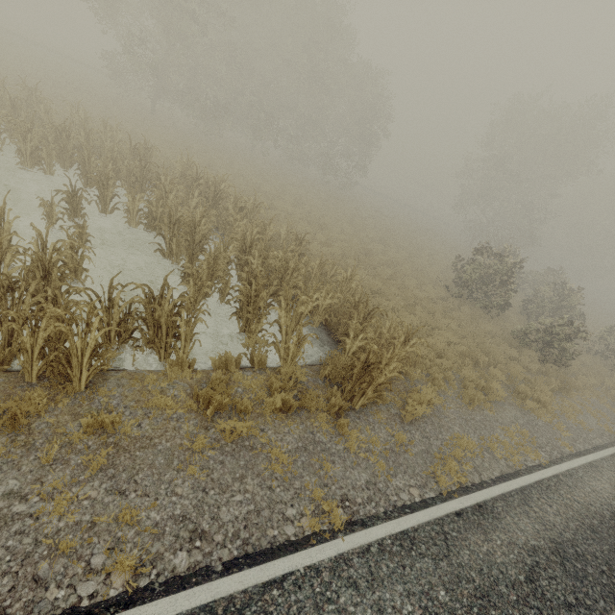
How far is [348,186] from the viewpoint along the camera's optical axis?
34625mm

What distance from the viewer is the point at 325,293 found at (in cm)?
911

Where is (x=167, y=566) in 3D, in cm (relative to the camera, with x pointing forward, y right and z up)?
(350, -159, -295)

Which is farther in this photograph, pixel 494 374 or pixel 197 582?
pixel 494 374

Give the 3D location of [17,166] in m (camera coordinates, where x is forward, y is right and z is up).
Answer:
(11.21, -10.56, 5.13)

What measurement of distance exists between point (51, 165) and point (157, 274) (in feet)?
20.5

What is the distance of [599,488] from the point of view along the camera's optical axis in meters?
7.84

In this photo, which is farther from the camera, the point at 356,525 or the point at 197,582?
the point at 356,525

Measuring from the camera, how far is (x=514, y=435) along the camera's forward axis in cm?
867

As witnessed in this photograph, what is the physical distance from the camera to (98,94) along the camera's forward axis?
2352 cm

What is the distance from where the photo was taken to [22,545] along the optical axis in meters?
3.21

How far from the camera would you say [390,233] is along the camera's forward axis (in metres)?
27.4

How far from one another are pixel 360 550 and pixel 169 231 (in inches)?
347

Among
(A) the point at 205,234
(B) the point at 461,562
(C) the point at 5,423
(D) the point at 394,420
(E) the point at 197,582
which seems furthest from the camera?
(A) the point at 205,234

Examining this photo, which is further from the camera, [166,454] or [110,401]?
[110,401]

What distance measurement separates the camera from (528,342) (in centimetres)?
1494

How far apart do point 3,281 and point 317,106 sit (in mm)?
30576

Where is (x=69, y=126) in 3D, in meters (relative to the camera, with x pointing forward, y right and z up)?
(11.30, -8.74, 6.66)

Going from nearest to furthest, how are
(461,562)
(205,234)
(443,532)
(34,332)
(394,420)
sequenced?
(34,332), (461,562), (443,532), (394,420), (205,234)

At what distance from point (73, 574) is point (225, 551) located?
1568 mm

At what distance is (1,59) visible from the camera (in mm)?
20531
